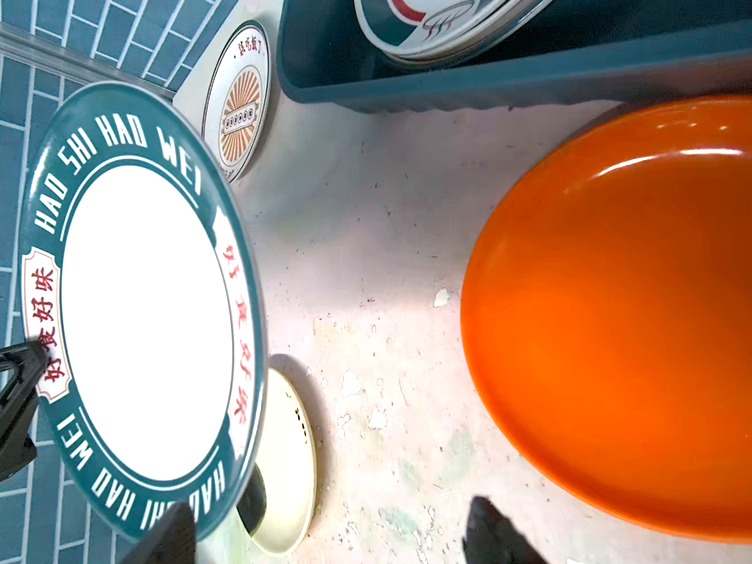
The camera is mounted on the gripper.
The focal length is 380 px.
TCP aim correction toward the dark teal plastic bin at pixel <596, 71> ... Right 9 cm, up 9 cm
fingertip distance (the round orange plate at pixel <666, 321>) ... 16 cm
